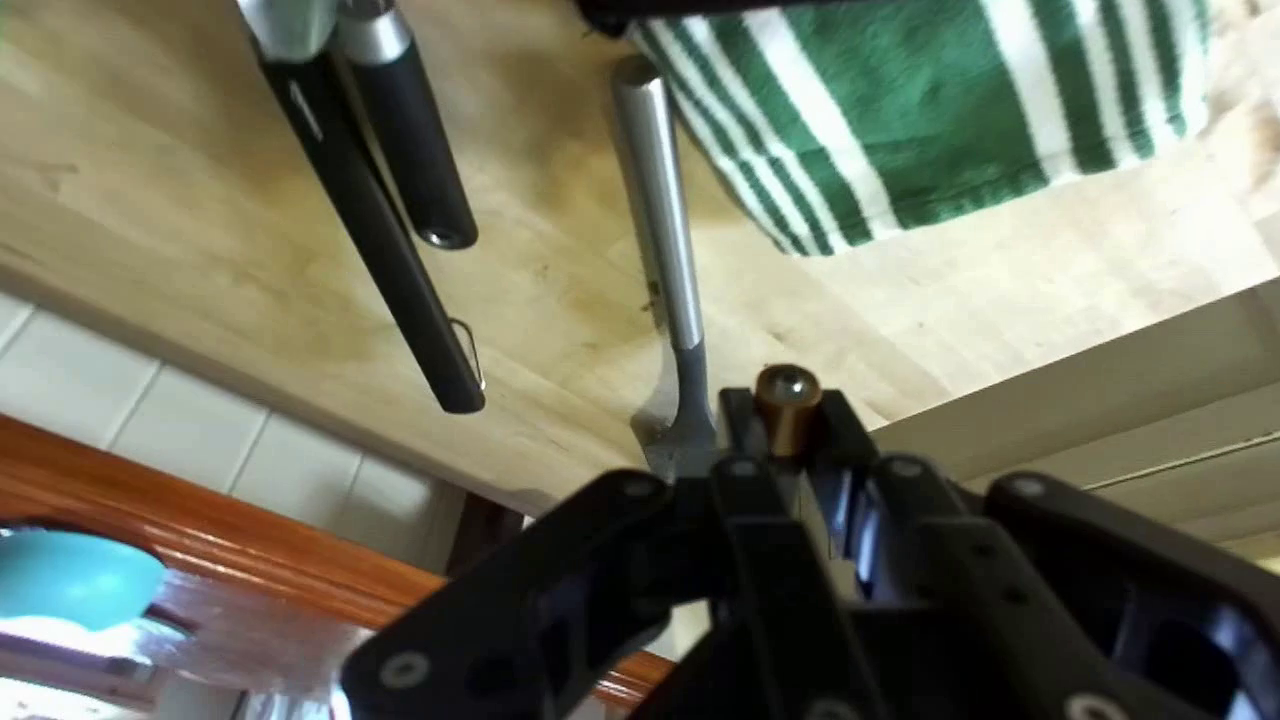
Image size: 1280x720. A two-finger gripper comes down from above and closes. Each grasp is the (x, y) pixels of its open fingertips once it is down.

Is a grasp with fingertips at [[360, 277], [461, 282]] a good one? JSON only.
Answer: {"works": true}

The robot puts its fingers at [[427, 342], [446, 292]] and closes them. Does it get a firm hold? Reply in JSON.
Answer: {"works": false, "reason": "too_narrow"}

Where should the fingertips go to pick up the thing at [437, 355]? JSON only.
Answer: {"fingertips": [[378, 301], [471, 300]]}

